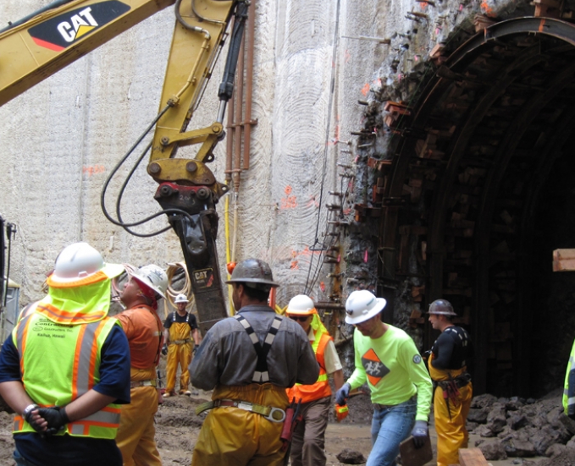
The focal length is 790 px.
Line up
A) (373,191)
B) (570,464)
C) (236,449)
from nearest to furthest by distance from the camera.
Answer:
(236,449) → (570,464) → (373,191)

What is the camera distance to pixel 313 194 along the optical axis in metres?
12.1

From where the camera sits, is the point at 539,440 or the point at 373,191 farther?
the point at 373,191

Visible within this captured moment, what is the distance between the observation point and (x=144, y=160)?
15.5 meters

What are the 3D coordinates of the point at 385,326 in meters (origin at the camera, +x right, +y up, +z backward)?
(0.73, -0.70, -5.82)

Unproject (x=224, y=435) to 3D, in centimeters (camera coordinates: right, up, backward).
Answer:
(-35, -112, -435)

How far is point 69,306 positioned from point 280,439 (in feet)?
4.95

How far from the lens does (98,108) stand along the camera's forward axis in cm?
1625

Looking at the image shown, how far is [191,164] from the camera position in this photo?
7603 mm

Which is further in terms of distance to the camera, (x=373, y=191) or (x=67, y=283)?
(x=373, y=191)

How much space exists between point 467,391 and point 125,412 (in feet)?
11.4

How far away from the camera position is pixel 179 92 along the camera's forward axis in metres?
7.96

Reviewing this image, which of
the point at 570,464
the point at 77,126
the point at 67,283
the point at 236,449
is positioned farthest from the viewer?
the point at 77,126

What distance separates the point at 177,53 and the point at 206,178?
54.9 inches

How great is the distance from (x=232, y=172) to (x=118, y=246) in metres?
3.54

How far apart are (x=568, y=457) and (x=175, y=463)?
3782mm

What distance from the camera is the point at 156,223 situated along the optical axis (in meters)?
14.9

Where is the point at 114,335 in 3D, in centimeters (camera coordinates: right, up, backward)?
(-79, -47, -360)

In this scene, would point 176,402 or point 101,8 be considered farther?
point 176,402

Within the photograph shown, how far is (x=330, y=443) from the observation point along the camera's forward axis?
9.49m

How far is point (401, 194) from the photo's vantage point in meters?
11.2

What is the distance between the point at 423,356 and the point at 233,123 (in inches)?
201

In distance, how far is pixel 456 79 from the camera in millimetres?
9974
